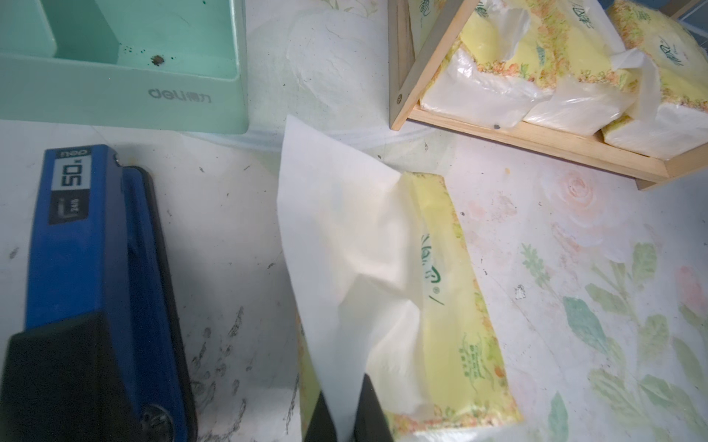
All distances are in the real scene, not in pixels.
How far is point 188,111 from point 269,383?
6.23 inches

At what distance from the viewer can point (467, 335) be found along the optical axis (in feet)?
0.404

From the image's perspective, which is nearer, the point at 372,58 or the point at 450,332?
the point at 450,332

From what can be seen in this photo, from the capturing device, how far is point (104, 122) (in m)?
0.150

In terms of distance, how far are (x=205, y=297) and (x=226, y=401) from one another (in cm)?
5.4

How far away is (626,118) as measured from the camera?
0.217 metres

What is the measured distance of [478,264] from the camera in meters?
0.196

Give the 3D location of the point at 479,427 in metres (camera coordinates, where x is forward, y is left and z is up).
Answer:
(0.106, -0.058, -0.076)

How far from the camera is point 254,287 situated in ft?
0.495

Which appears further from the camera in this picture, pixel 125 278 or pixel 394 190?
pixel 394 190

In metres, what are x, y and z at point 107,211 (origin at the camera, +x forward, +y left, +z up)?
(0.107, 0.103, 0.011)

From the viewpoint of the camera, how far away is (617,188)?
265 mm

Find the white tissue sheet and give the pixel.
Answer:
[345,249]

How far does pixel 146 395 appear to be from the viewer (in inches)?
4.58

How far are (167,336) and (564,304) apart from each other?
0.285 meters

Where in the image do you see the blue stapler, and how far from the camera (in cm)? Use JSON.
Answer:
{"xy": [87, 249], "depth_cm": 9.7}

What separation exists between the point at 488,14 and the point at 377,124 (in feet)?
0.307

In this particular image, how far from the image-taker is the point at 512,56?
6.15 inches

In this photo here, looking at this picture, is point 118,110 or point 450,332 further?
point 118,110
